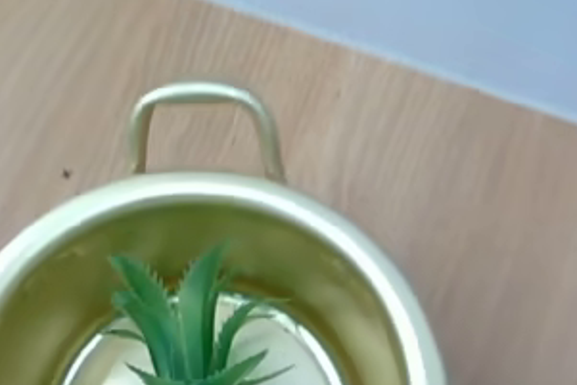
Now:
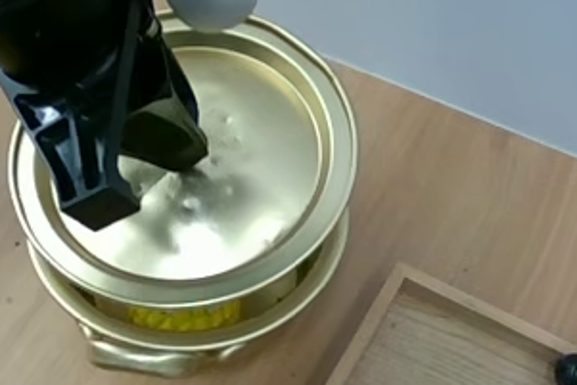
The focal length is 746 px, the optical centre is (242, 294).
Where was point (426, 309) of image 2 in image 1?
out of view
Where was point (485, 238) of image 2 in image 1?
out of view
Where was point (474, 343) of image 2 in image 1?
out of view
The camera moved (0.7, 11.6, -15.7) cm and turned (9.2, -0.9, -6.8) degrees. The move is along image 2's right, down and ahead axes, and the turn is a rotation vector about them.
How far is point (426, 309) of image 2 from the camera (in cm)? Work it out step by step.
Match in image 1: out of view, so can't triangulate
Depth by eye ≈ 42.5 cm
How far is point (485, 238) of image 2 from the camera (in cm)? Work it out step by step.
Match in image 1: out of view, so can't triangulate
Depth by eye ≈ 46.0 cm
